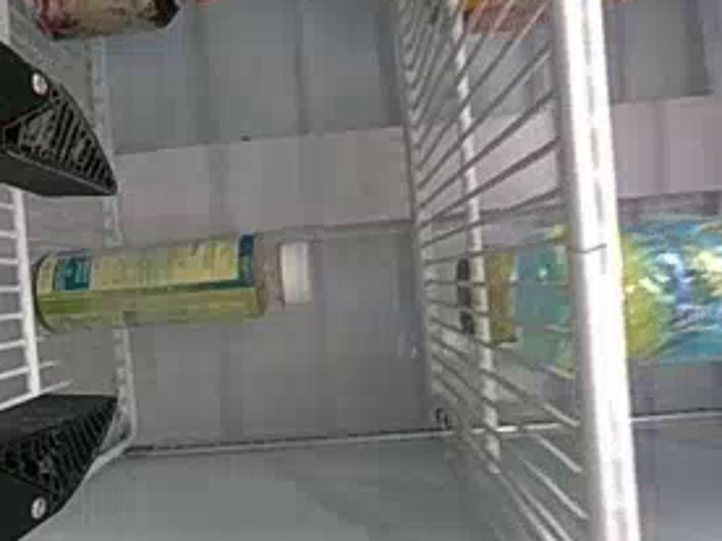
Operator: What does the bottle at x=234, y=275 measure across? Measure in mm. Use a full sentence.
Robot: The real-world width of the bottle at x=234, y=275 is close to 49 mm.
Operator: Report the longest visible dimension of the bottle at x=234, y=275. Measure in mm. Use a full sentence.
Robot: Measured end to end, the bottle at x=234, y=275 is approximately 176 mm.
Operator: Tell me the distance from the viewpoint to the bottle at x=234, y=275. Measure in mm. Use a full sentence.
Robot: In this image, the depth of the bottle at x=234, y=275 is roughly 354 mm.
